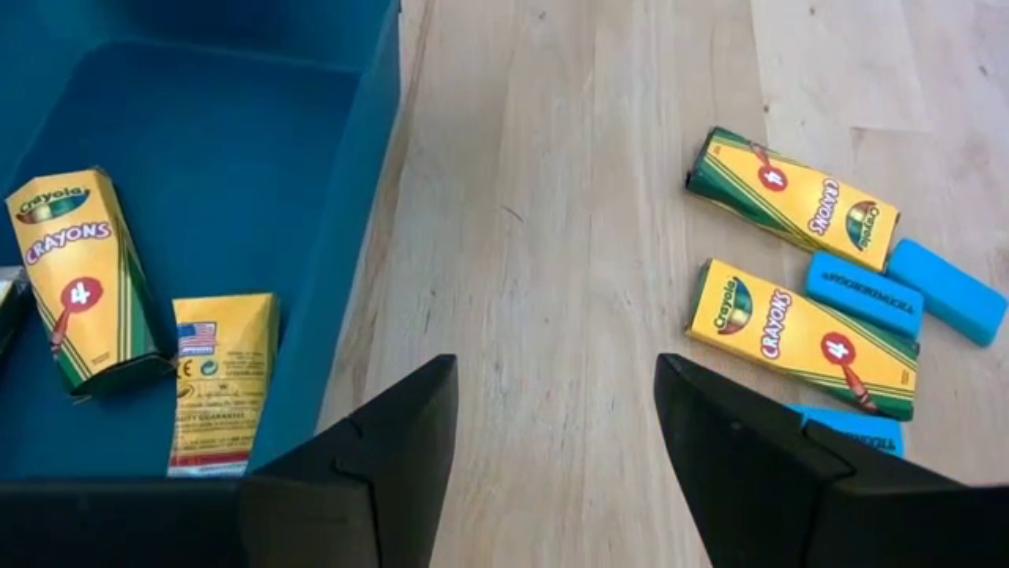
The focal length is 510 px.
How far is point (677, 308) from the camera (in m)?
0.233
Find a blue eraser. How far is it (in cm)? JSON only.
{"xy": [965, 302], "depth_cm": 23.0}
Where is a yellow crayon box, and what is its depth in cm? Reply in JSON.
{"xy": [754, 321], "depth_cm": 22.0}
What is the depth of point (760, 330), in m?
0.219
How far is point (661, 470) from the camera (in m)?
0.208
